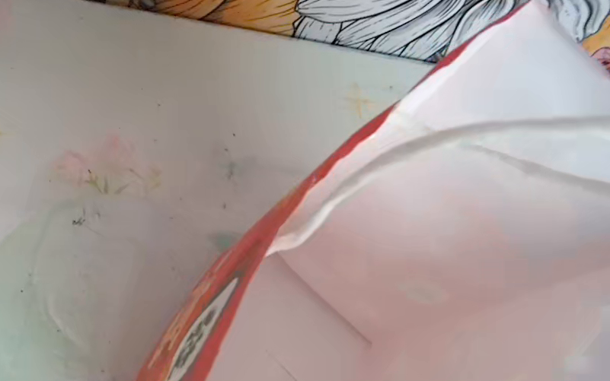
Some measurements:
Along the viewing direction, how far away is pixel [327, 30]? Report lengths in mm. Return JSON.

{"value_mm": 519}

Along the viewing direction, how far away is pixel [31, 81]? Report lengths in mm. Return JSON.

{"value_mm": 376}

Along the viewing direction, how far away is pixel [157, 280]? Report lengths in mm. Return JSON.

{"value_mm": 367}

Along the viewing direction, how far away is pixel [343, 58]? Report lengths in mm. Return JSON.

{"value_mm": 518}

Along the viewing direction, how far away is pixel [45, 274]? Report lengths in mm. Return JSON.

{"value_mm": 333}

